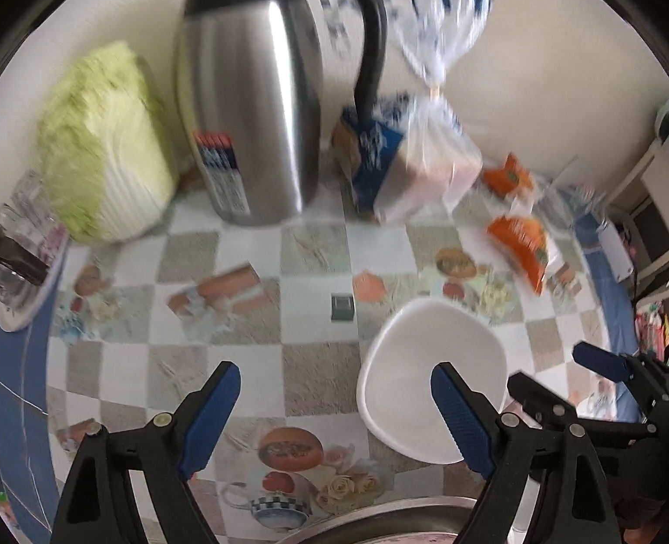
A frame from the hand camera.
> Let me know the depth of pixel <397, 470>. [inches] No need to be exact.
7 inches.
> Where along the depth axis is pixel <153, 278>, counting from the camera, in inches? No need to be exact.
9 inches.
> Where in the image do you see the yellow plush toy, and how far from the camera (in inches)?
Can't see any yellow plush toy.
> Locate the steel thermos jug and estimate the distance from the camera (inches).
<248, 120>, 7 inches
